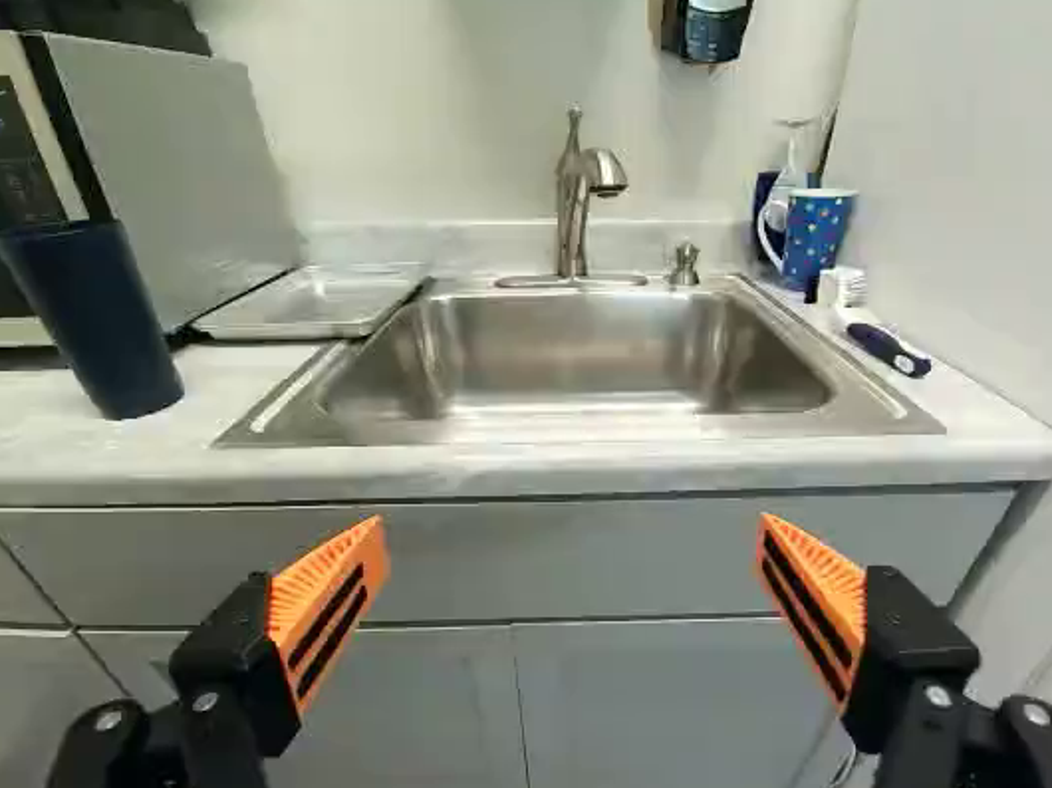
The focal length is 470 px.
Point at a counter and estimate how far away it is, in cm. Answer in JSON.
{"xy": [60, 447], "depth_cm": 41.6}
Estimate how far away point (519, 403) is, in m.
0.847
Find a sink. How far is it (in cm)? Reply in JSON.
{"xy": [368, 376], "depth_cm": 58.7}
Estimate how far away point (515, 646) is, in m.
0.495
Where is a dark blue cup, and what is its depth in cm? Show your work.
Pixel: (94, 318)
Edges: (54, 225), (130, 416)
Apparent size = √((130 − 54)² + (416 − 225)²) = 206 px
True size ≈ 17.2 cm
Distance = focal length × true size / apparent size = 470 × 17.2 / 206 = 39.2 cm
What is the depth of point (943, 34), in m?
0.515
